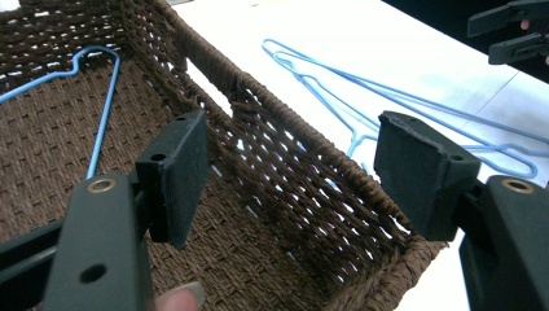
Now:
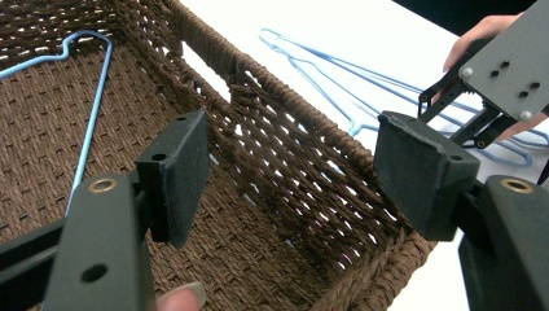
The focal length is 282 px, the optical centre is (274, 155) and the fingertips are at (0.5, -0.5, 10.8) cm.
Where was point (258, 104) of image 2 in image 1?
[258, 121]
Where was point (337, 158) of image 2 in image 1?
[334, 176]
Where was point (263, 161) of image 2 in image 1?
[264, 175]
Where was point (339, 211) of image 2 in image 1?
[337, 227]
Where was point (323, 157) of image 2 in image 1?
[320, 175]
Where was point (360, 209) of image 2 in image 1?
[357, 226]
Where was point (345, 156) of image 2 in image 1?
[341, 174]
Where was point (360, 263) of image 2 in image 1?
[357, 279]
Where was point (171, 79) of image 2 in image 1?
[176, 93]
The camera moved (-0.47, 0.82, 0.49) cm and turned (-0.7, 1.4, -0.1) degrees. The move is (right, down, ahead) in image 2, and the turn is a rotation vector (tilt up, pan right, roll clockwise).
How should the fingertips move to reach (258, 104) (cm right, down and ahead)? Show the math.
In image 1: (258, 121)
Lens distortion: small
Without the rotation = (258, 121) rotated by (0.7, -1.4, 0.1) degrees = (251, 117)
Disparity in y = 117 - 104 = 13 px
Pixels from centre = 117 - 155 = -38 px
Depth = (focal length * move down - pixels from centre * move ahead) / disparity = (282 * 0.82 - (-38) * 0.49) / 13 = (231.24 - (-18.62)) / 13 = 249.86 / 13 = 19.2 cm
Right of the camera = (x - centre x) * depth / focal length = (258 - 274) * 19.2 / 282 = -1.1 cm
Down from the camera = (y - centre y) * depth / focal length = (104 - 155) * 19.2 / 282 = -3.5 cm
Offset = (right, down, depth) - fingertips = (-1.1, -3.5, 19.2) - (0.5, -0.5, 10.8) = (-1.6, -3.0, 8.4) cm
Between the fingers? no
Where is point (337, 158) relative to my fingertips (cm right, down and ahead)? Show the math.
In image 1: (334, 176)
Lens distortion: small
Without the rotation = (334, 176) rotated by (0.7, -1.4, 0.1) degrees = (327, 173)
Disparity in y = 173 - 158 = 15 px
Pixels from centre = 173 - 155 = 18 px
Depth = (focal length * move down - pixels from centre * move ahead) / disparity = (282 * 0.82 - 18 * 0.49) / 15 = (231.24 - 8.82) / 15 = 222.42 / 15 = 14.8 cm
Right of the camera = (x - centre x) * depth / focal length = (337 - 274) * 14.8 / 282 = 3.3 cm
Down from the camera = (y - centre y) * depth / focal length = (158 - 155) * 14.8 / 282 = 0.2 cm
Offset = (right, down, depth) - fingertips = (3.3, 0.2, 14.8) - (0.5, -0.5, 10.8) = (2.8, 0.7, 4.0) cm
Between the fingers? no
